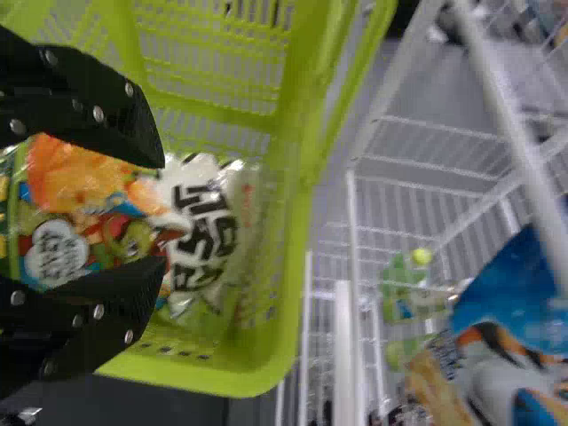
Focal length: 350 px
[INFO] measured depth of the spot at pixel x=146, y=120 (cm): 13.2
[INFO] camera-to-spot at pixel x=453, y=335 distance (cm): 32.9
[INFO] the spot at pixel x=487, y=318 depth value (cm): 30.0
